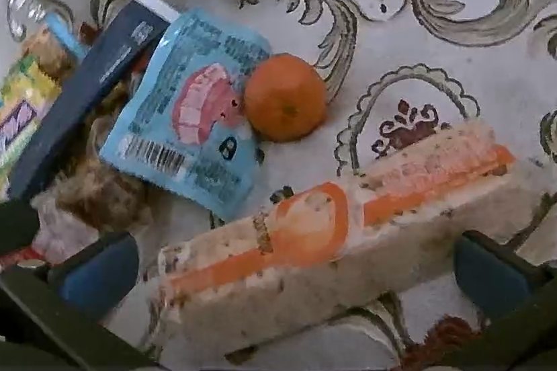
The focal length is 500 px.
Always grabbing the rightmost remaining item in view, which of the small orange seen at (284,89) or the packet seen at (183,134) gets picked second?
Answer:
the packet
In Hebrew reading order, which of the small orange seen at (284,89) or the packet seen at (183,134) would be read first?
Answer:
the small orange
